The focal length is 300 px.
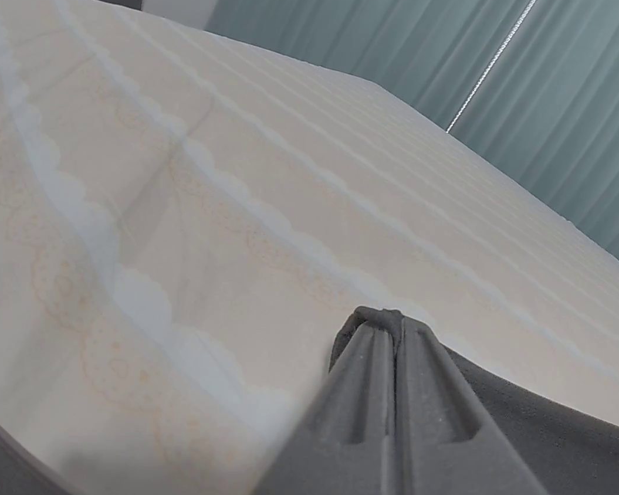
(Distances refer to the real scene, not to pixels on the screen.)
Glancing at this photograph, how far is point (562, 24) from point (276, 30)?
1.49m

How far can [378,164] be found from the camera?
0.30m

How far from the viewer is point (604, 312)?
27.5cm

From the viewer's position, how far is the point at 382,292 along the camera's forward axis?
0.15m

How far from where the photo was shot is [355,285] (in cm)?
15.1

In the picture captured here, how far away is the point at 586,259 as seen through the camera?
18.47 inches

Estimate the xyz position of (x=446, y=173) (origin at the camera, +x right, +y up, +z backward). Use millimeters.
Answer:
(208, 109, -427)

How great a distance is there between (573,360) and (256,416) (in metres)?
0.22

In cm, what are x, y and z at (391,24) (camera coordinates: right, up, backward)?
(33.9, 103.7, -114.0)

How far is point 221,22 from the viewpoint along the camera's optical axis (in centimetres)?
161.9

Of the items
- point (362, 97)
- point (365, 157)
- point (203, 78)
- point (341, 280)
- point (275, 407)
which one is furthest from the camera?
point (362, 97)

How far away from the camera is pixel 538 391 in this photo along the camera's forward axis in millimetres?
135

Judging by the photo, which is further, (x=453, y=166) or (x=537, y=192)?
(x=537, y=192)

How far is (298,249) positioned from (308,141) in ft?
0.48

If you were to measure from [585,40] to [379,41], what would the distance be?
973 mm

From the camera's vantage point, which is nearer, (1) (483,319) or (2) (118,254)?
(2) (118,254)

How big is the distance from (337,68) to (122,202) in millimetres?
1522

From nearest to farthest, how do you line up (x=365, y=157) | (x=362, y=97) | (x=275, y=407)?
(x=275, y=407)
(x=365, y=157)
(x=362, y=97)

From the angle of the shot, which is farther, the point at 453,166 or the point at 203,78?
the point at 453,166

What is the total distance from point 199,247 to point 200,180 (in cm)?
4.6

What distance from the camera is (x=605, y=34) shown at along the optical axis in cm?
65.2

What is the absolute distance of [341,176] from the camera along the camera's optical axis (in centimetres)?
23.9

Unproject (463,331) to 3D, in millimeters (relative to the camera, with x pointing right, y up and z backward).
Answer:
(81, -50, -155)
